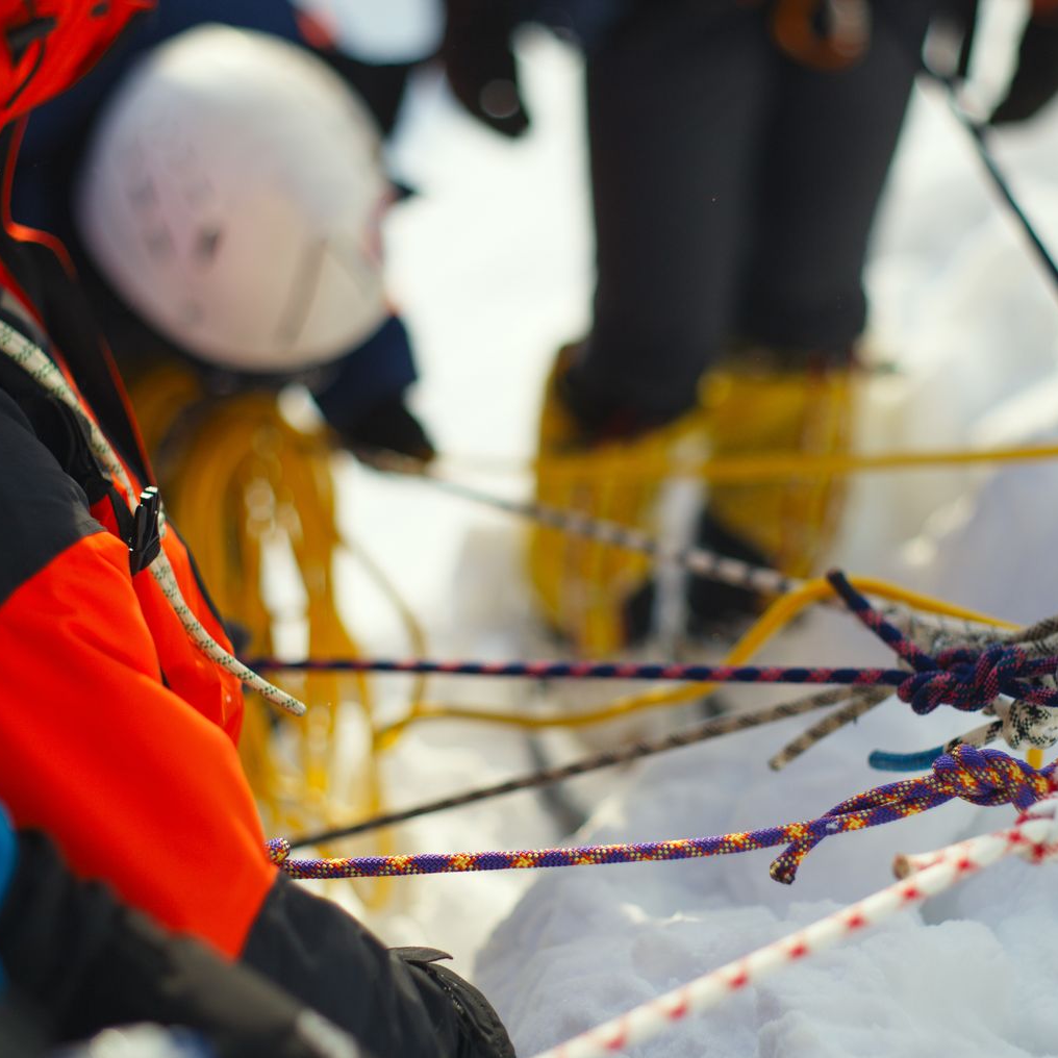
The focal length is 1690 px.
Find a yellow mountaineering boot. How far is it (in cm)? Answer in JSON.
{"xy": [618, 498], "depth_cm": 176.2}
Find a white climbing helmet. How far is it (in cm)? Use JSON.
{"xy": [238, 200], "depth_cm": 132.4}
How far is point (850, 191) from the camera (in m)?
1.626
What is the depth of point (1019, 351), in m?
1.959
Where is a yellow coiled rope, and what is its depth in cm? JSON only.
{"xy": [234, 539], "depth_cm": 159.3}
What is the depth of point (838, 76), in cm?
155.9
